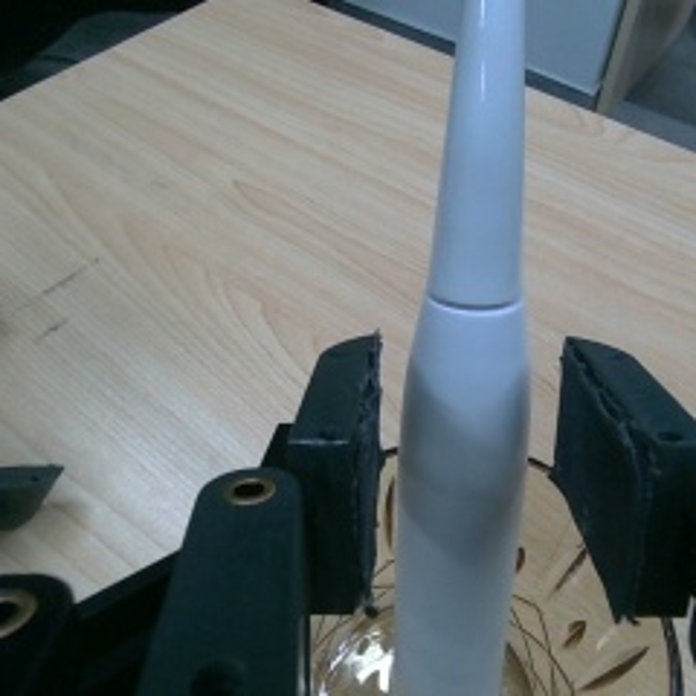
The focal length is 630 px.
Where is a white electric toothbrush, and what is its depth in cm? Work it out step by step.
Location: (465, 381)
Endpoints: (415, 345), (525, 351)
Size in pixels = √((525 − 415)² + (351 − 345)²) = 110 px
Physical size ≈ 1.5 cm
Distance = focal length × physical size / size in pixels = 630 × 1.5 / 110 = 8.6 cm
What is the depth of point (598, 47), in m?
1.285
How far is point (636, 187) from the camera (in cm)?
34.5
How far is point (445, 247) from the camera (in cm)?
8.5
